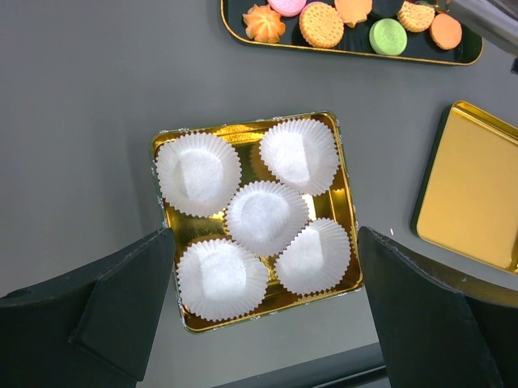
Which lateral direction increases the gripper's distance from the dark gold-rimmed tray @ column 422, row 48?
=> left
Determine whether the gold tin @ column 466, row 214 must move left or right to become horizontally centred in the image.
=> left
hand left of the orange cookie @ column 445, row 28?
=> Yes
